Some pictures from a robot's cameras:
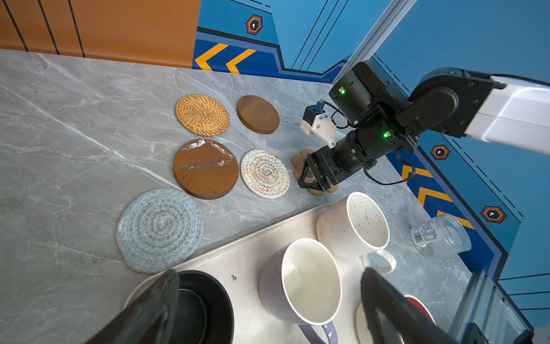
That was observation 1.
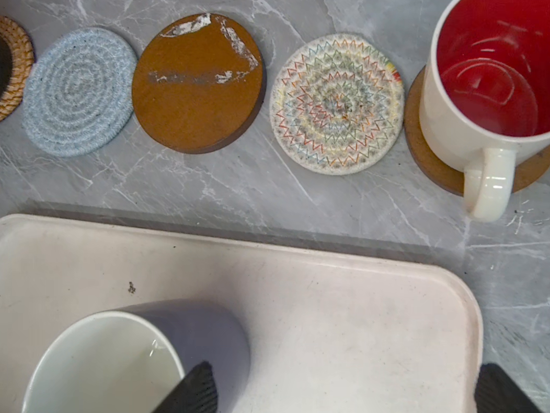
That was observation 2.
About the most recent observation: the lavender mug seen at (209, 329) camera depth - 22.5 centimetres
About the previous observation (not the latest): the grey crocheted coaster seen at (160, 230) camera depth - 26.8 centimetres
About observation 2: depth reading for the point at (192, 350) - 19.7 centimetres
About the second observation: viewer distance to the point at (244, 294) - 26.9 centimetres
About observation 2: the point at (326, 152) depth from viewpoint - 25.8 centimetres
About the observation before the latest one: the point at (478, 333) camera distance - 45.2 centimetres
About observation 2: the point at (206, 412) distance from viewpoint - 9.7 centimetres
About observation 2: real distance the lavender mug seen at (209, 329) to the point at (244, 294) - 4.8 centimetres
